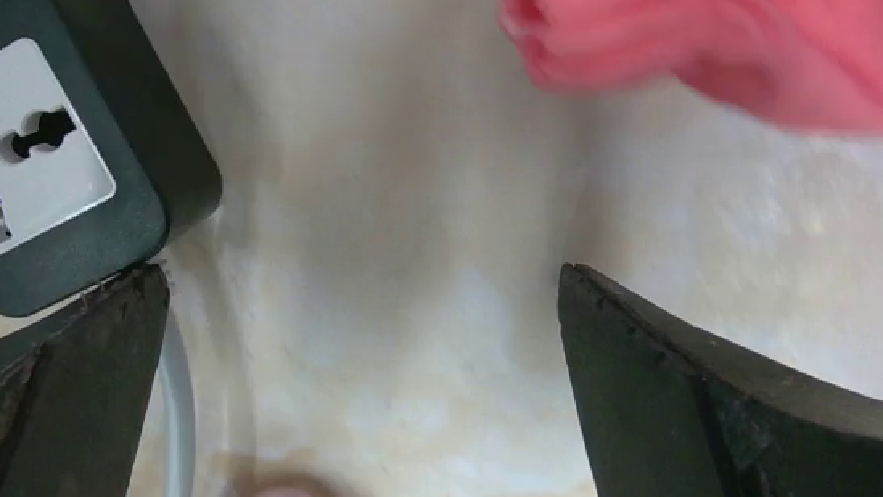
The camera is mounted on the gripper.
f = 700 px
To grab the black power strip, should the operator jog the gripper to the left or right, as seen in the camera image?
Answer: Left
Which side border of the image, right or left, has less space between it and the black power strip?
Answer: Left
